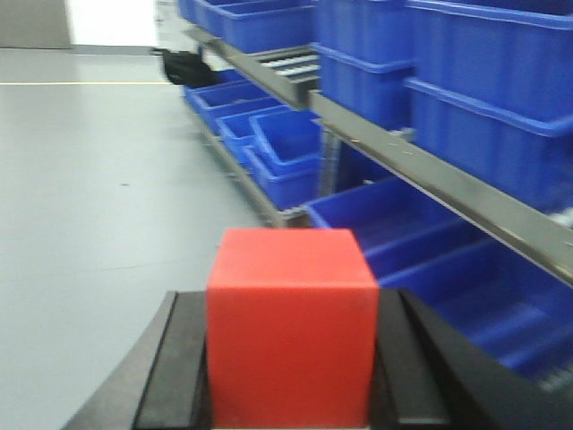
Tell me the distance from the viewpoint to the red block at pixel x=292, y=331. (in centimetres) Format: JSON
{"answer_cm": 8.1}
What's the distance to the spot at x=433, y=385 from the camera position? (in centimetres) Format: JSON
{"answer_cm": 7.9}
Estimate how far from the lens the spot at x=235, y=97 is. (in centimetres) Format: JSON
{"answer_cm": 324.2}
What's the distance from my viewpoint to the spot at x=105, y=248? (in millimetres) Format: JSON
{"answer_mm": 2142}
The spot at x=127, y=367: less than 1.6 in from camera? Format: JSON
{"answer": false}
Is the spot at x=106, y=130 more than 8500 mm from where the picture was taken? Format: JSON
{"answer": false}
